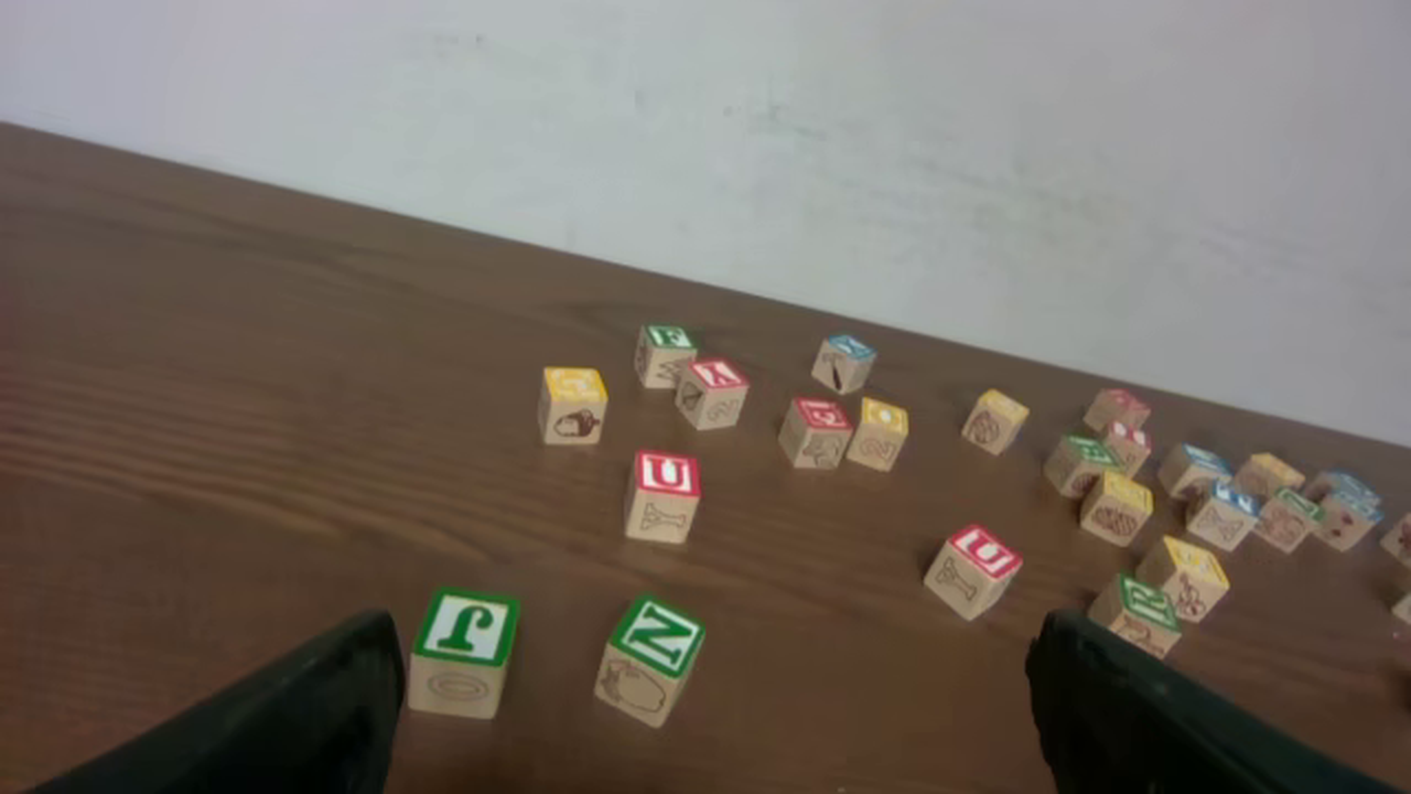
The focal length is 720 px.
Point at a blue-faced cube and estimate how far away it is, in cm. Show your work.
Location: (845, 360)
Edge pixels: (819, 351), (868, 376)
Size in pixels = √((868 - 819)² + (376 - 351)²) = 55 px
Real size ≈ 3.9 cm
Depth = focal length × real size / size in pixels = 720 × 3.9 / 55 = 51.1 cm
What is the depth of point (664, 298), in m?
0.571
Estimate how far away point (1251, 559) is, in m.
0.468
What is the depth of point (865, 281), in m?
0.624
